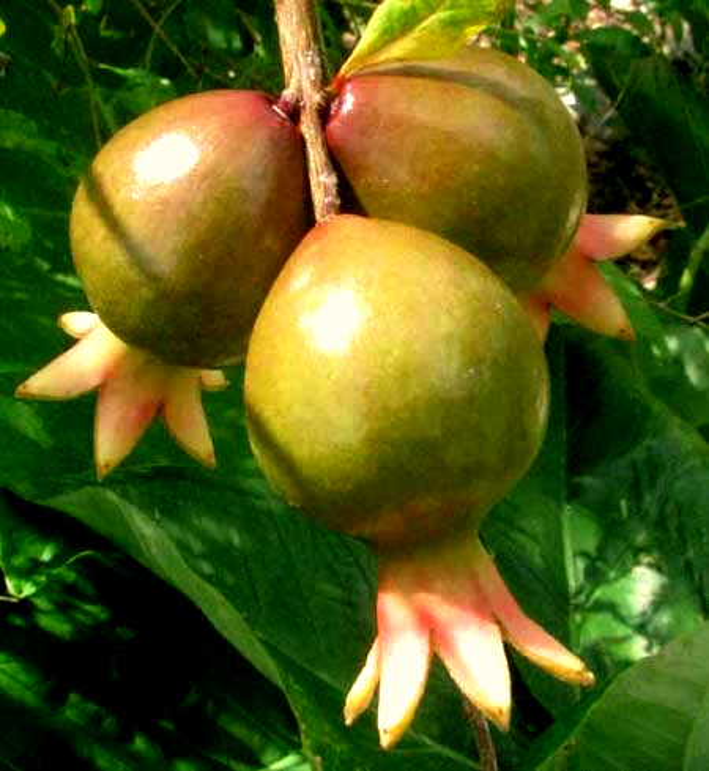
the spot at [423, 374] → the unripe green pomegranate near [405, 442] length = 0.010 m
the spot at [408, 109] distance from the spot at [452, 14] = 0.017 m
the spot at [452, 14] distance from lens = 0.397 m
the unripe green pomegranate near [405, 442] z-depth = 0.372 m
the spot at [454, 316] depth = 0.376 m
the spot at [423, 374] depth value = 0.371 m
